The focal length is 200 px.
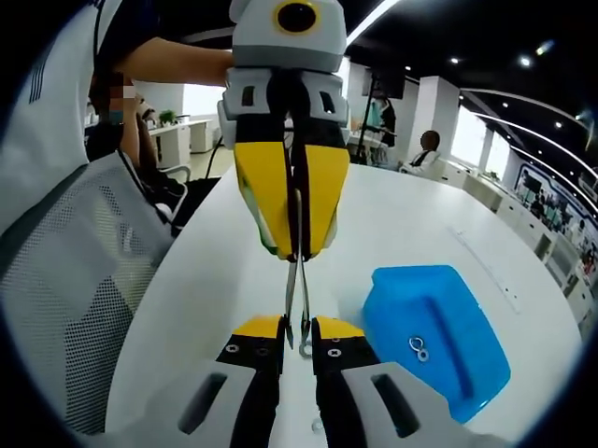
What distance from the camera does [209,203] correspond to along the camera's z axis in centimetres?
35.7

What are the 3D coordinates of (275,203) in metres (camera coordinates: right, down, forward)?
(-0.010, -0.009, 0.073)

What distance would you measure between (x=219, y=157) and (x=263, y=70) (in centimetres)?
374.8

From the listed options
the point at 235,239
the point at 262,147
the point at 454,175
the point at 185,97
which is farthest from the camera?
the point at 185,97

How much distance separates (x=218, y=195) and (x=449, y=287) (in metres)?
0.438

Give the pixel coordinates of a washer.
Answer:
(306, 350)

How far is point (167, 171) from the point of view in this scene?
3.005 ft

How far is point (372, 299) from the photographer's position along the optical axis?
0.581 ft

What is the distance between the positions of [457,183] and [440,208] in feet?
9.218

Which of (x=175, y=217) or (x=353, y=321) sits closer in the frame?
(x=353, y=321)

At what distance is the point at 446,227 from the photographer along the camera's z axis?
0.403 metres

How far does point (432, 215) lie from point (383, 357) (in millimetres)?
448

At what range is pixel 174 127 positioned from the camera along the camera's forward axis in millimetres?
2373

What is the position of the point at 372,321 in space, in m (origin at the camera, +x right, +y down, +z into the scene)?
(0.070, 0.093, 0.171)

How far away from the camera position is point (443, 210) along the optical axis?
0.497m

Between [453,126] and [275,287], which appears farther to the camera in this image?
[453,126]

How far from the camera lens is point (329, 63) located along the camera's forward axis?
10.2cm

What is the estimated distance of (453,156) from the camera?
336.0cm

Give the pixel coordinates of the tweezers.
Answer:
(291, 291)
